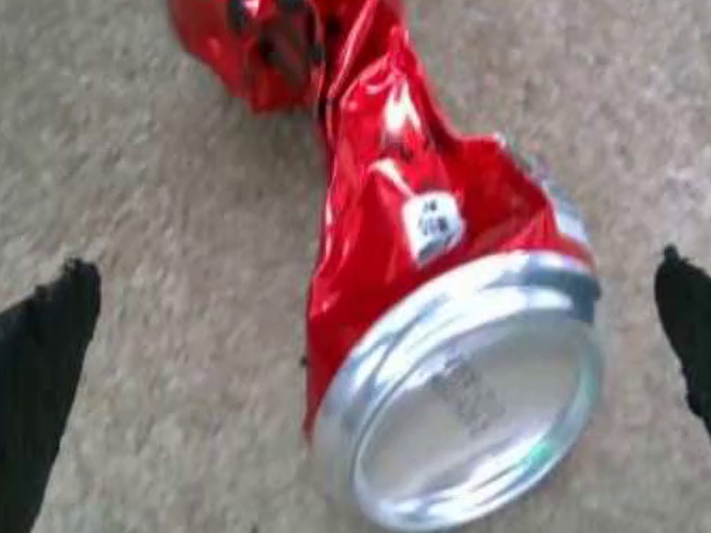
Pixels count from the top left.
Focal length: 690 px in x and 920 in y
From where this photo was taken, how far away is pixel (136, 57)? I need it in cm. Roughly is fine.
About 20cm.

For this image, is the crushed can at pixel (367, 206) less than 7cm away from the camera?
no

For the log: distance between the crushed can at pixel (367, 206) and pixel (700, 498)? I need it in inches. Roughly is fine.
~3in

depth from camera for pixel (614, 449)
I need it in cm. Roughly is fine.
Depth: 15cm.

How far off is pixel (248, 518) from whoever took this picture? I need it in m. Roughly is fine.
Looks like 0.15m.

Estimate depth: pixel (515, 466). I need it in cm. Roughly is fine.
Looks like 14cm.

